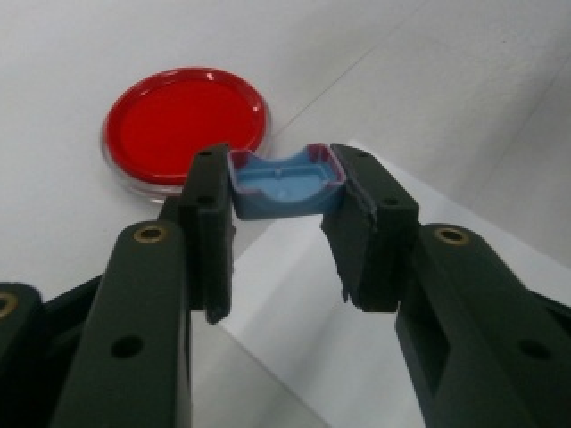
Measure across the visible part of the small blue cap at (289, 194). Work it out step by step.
Physical size: about 1.2 cm
Opposite edges: (286, 160), (291, 217)
Size in pixels = sqrt((291 - 286)^2 + (217 - 160)^2) = 57 px
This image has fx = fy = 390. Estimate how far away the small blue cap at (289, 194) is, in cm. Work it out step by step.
Distance from the camera = focal length * physical size / size in pixels = 390 * 1.2 / 57 = 8.2 cm
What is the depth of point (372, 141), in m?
0.19
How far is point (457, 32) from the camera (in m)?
0.24
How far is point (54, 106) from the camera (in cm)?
21.3
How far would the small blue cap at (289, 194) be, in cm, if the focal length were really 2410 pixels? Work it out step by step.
Distance from the camera = focal length * physical size / size in pixels = 2410 * 1.2 / 57 = 50.7 cm
